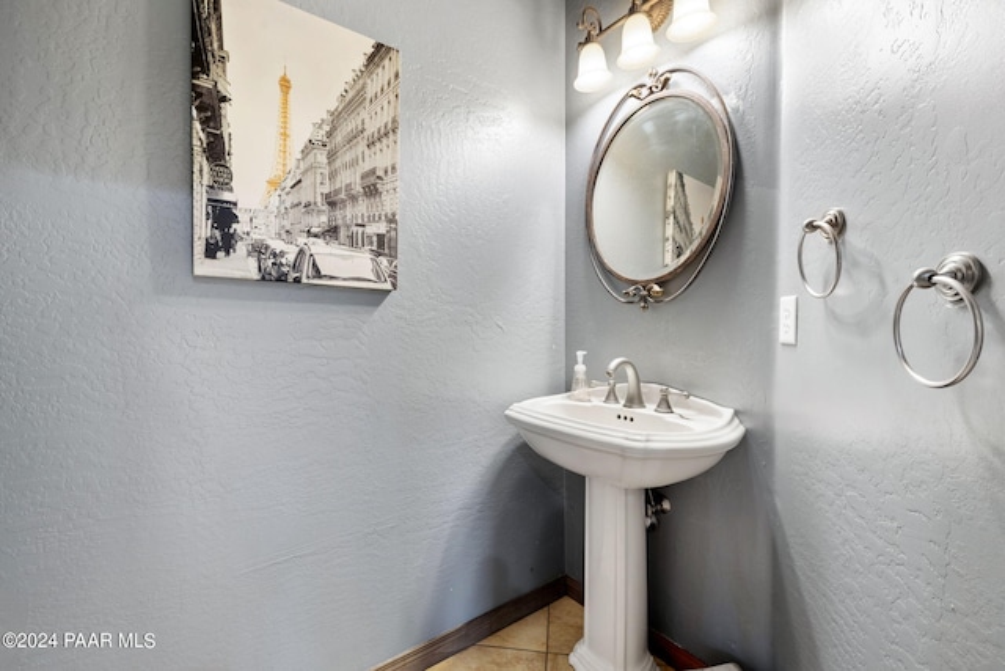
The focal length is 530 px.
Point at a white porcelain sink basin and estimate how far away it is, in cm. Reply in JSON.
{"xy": [628, 437], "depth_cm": 110.9}
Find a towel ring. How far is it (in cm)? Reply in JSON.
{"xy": [955, 293], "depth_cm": 81.9}
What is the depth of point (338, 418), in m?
1.283
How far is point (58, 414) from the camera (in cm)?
99.7
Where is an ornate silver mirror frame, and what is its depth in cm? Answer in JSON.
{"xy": [658, 187], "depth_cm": 144.3}
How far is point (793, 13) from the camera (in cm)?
115.4
